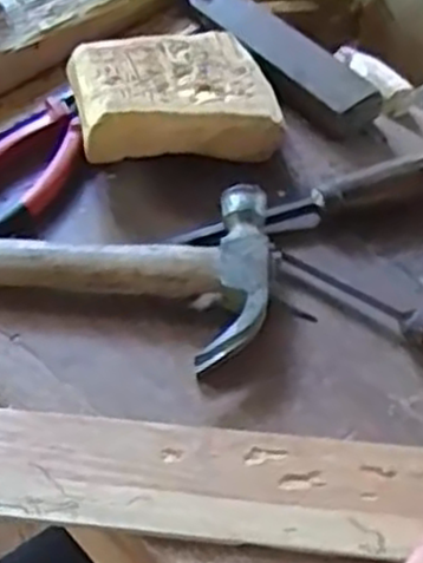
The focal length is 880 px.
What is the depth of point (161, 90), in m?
0.591
